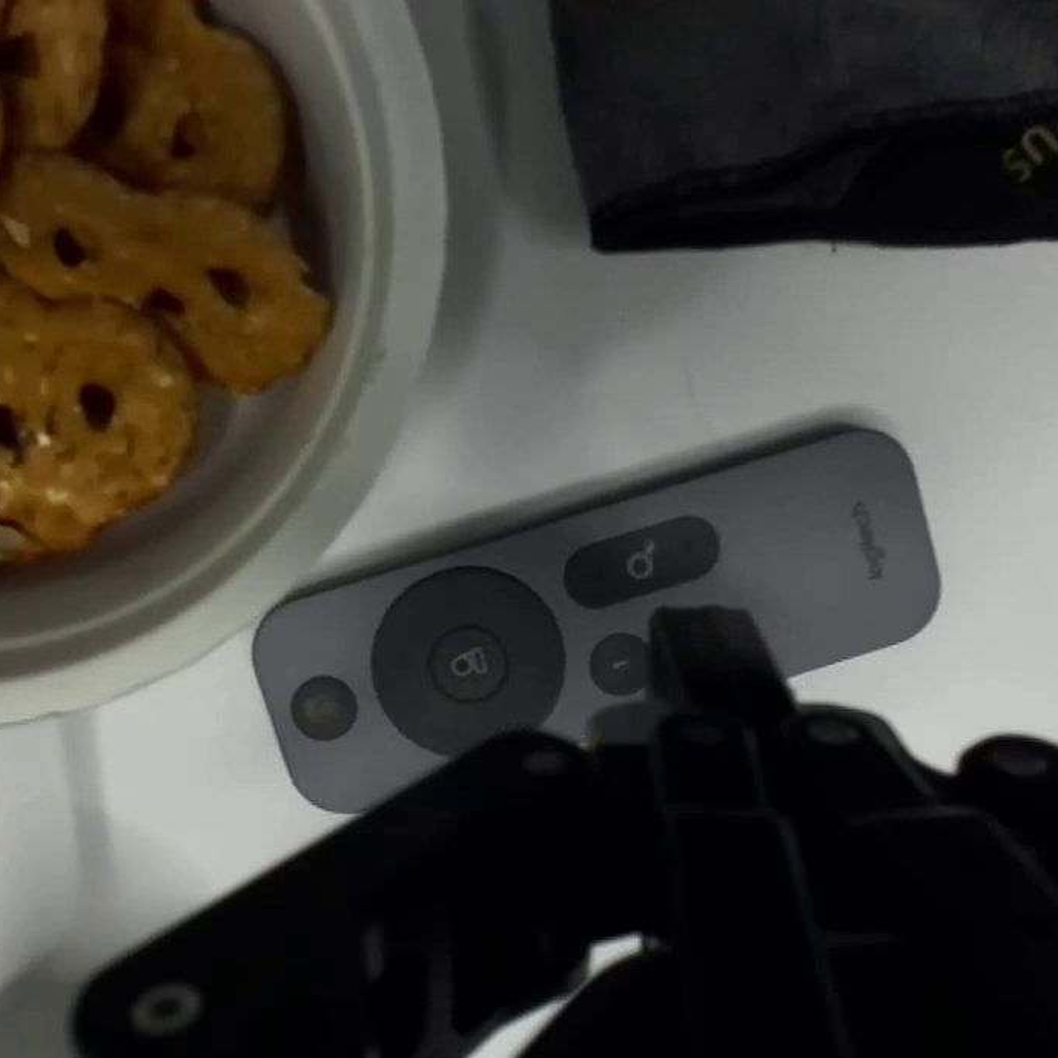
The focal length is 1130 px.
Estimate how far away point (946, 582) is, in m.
0.24
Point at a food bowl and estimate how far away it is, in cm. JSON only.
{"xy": [22, 647], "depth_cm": 17.7}
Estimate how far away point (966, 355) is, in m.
0.23
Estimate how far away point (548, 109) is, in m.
0.22
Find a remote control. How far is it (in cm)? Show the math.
Location: (478, 642)
Edges: (272, 719), (923, 517)
Size in pixels = sqrt((923 - 272)^2 + (719 - 517)^2) = 682 px
Physical size: about 14.0 cm
Distance = focal length * physical size / size in pixels = 1130 * 14.0 / 682 = 23.2 cm
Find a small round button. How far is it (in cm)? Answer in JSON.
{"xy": [321, 700], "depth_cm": 22.8}
